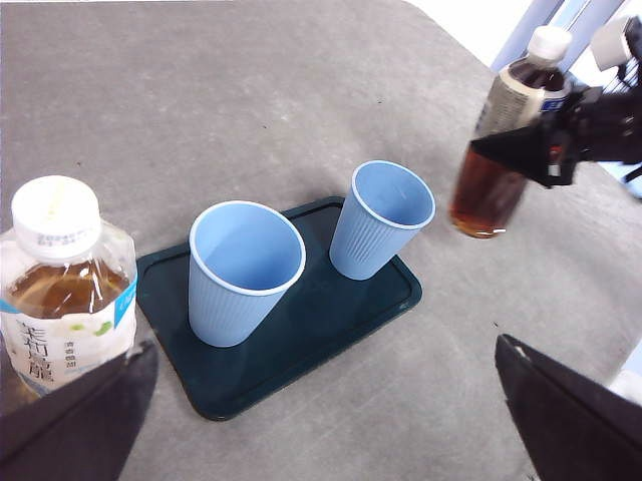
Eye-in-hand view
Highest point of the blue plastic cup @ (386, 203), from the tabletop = 4.3 inches.
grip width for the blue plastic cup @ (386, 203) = 2.9 inches.
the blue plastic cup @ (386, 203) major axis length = 4.8 inches.
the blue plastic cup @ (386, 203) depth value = 18.6 inches.
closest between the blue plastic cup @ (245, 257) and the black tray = The blue plastic cup.
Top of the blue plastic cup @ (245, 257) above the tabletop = 4.5 inches.
